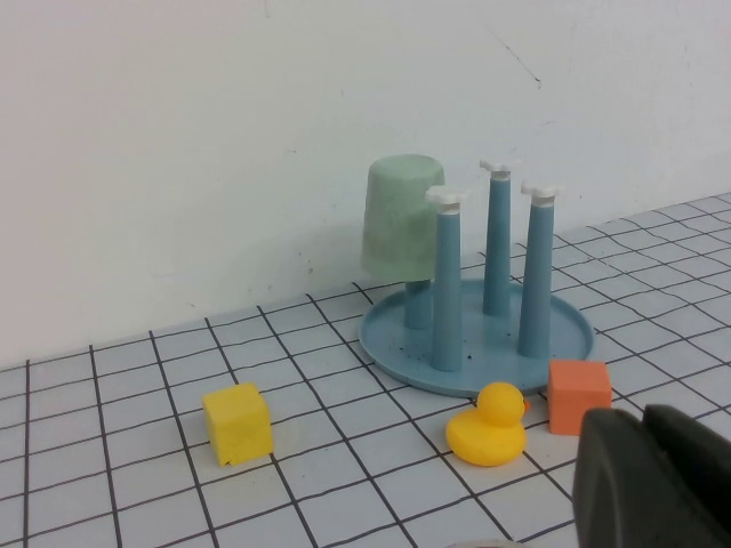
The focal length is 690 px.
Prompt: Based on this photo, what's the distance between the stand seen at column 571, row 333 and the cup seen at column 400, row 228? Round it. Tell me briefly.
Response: Close to 17 centimetres.

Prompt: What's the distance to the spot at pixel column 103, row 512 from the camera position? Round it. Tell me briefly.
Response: 40 centimetres.

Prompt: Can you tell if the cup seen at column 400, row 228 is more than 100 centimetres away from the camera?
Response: nope

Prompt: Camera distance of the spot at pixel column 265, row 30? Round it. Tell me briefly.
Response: It's 55 centimetres away.

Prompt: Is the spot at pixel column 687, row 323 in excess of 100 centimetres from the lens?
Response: nope

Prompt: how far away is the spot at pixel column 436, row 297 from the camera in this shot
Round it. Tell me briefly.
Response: Estimated at 50 centimetres.

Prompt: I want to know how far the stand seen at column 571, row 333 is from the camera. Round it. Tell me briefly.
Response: About 57 centimetres.

